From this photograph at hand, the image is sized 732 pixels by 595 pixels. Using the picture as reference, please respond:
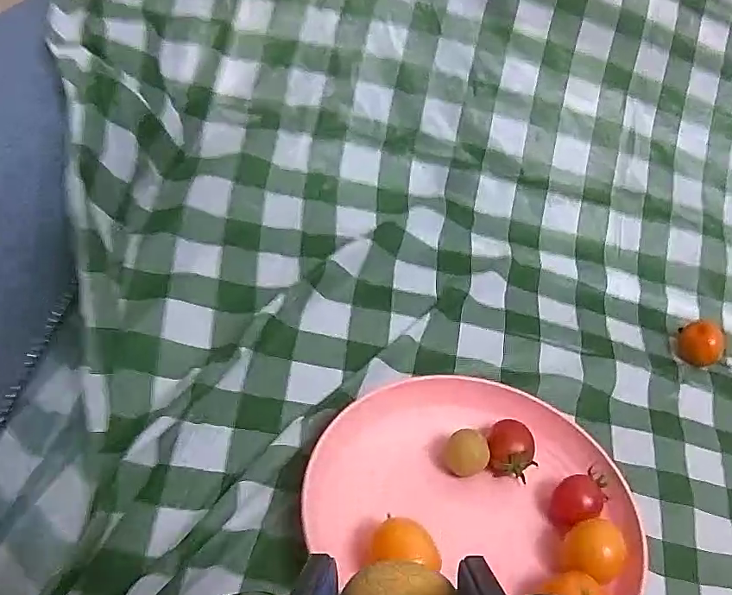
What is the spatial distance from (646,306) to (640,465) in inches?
6.73

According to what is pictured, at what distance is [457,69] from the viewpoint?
21.36 inches

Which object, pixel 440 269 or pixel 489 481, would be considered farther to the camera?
pixel 440 269

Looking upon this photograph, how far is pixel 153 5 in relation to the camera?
461 millimetres

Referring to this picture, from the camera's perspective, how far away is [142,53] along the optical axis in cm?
43.4

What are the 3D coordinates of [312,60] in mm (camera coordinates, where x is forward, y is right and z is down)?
(522, -47, -204)

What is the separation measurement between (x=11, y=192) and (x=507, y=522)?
328mm

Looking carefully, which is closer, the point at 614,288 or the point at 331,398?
the point at 331,398

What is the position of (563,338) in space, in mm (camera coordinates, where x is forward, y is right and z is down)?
(469, 149, 28)

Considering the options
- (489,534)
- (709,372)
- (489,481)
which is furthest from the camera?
(709,372)

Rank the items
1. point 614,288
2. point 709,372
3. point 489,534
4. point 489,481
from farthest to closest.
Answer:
point 614,288 → point 709,372 → point 489,481 → point 489,534

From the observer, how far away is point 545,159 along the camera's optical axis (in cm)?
55.5

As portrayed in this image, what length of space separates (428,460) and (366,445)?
0.04 metres

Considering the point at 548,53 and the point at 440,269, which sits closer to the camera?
the point at 440,269

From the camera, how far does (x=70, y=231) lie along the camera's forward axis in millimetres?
339

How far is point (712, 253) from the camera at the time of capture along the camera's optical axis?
1.767 feet

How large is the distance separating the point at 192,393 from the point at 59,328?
9.4 cm

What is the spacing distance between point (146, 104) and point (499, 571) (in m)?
0.38

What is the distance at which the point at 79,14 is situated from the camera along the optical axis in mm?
403

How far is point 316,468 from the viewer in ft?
1.07

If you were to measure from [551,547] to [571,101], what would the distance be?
400 mm

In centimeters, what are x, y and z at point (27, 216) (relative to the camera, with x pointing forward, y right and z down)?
(30.6, -17.9, -5.0)

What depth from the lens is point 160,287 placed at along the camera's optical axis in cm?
41.9
